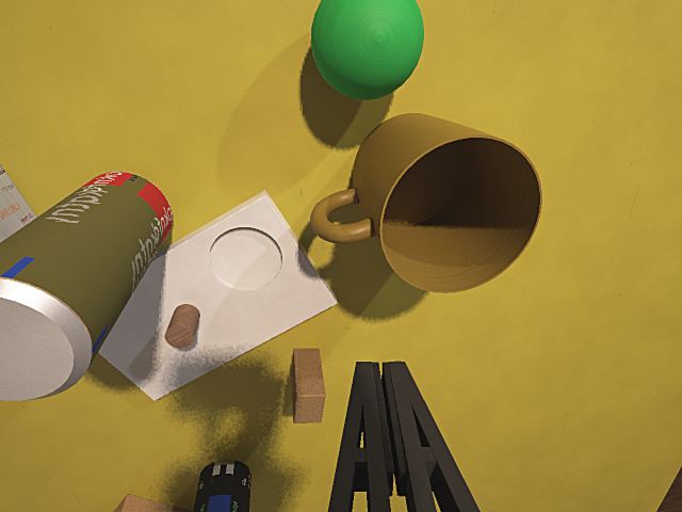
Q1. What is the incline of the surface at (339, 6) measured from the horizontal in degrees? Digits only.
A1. 49

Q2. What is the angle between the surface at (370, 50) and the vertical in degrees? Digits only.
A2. 78

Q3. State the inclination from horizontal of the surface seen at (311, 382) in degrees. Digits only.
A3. 90

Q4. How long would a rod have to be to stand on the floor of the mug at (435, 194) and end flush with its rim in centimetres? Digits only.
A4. 8.4

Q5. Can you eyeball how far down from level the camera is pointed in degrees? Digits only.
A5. 62

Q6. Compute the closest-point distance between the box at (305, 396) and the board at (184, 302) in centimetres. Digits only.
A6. 2.6

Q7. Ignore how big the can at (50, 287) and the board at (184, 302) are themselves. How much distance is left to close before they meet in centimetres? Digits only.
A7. 0.5

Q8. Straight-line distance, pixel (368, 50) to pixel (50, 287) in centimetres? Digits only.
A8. 15.7

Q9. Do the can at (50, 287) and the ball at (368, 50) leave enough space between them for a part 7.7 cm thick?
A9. yes

